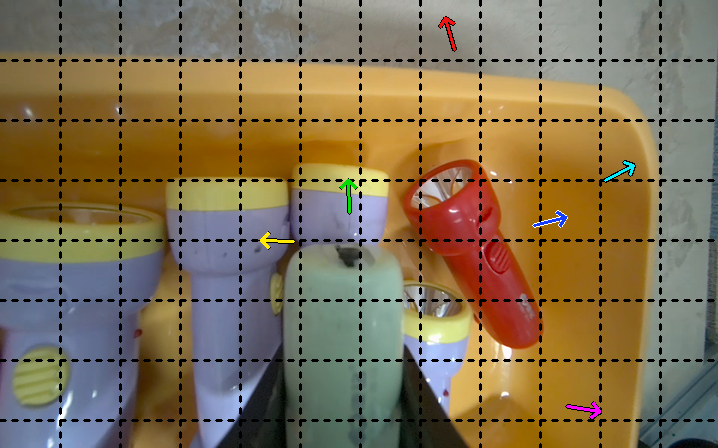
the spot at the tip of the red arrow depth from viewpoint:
15.3 cm
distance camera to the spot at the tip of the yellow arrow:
9.4 cm
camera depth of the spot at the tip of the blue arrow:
16.6 cm
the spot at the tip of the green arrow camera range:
10.2 cm
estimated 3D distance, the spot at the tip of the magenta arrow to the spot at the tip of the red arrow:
25.0 cm
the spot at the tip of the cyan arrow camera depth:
12.9 cm
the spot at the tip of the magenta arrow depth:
15.9 cm
